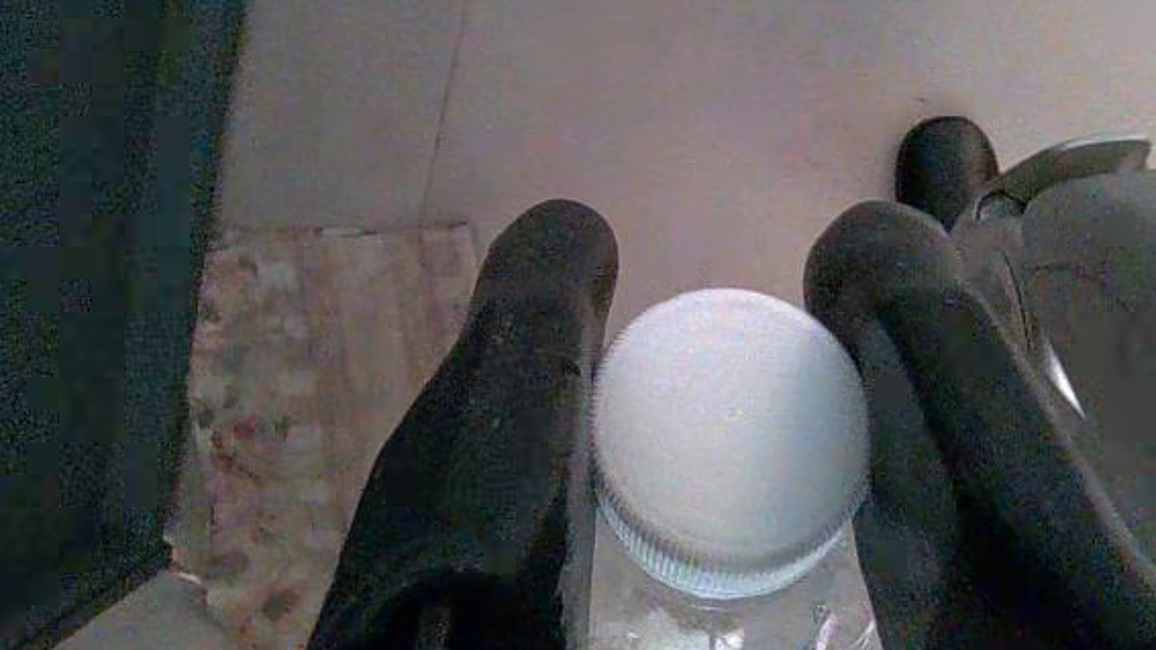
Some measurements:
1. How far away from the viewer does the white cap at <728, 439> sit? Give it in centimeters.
about 7.8cm
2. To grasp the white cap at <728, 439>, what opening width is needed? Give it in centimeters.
about 2.4cm
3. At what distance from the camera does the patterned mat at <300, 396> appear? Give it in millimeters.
about 696mm
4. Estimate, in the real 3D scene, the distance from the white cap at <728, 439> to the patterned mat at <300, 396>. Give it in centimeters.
about 69.3cm
